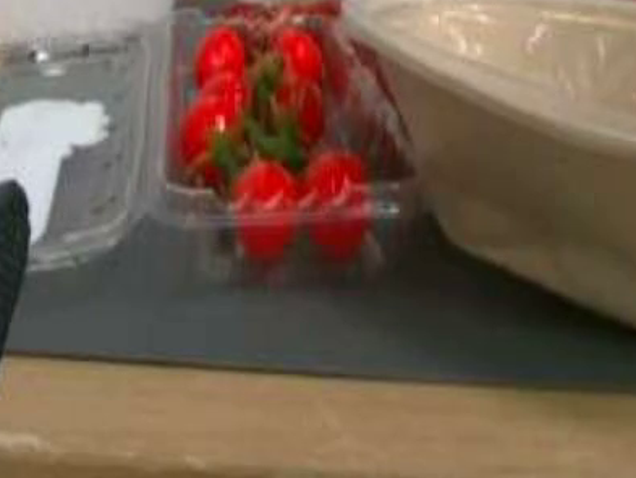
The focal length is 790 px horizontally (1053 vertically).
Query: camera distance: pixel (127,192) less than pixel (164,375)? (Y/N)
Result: N
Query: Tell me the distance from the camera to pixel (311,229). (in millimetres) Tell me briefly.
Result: Pixel (311,229) appears at a camera distance of 268 mm.
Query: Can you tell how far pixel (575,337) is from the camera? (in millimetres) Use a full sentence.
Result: From the look of it, pixel (575,337) is 265 mm from the camera.
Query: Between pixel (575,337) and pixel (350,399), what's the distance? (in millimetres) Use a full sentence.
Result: In the real scene, pixel (575,337) and pixel (350,399) are separated by 83 mm, point to point.
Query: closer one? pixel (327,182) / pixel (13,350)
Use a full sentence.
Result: When pixel (327,182) and pixel (13,350) are compared by distance to the camera, the closer is pixel (13,350).
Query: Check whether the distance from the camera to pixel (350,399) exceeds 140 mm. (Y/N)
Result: Y
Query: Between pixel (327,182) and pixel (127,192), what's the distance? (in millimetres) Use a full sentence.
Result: The direct distance between pixel (327,182) and pixel (127,192) works out to 70 mm.
